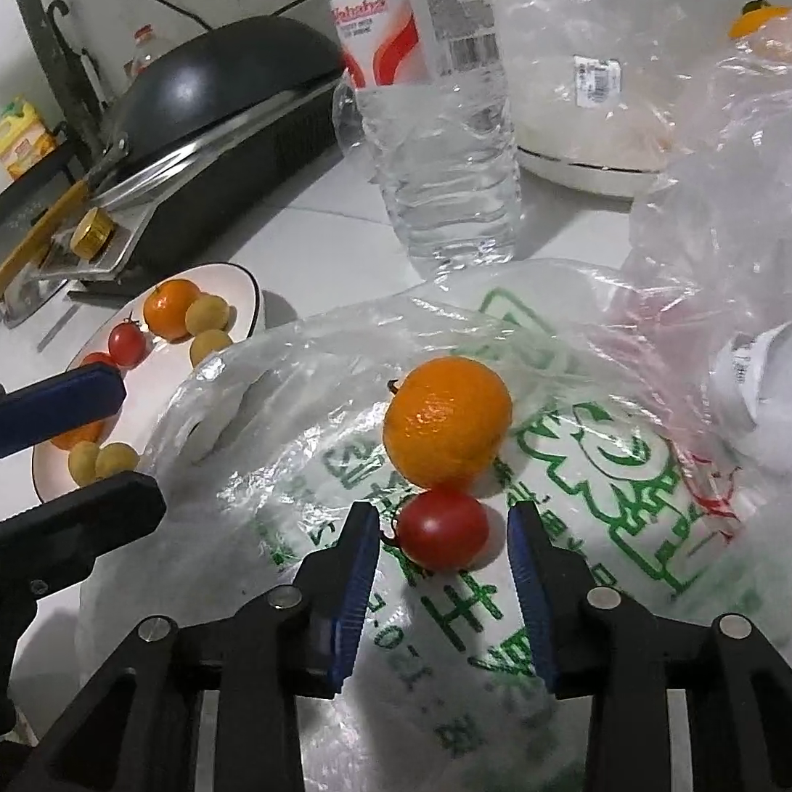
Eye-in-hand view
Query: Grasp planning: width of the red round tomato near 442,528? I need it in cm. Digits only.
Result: 2.7
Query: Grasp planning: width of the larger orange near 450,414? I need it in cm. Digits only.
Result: 3.6
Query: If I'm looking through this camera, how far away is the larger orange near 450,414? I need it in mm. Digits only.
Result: 130
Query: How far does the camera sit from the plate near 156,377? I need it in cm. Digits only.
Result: 23.2
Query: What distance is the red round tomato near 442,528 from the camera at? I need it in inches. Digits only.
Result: 5.0
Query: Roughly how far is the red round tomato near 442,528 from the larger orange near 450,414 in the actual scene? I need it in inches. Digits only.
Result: 1.3
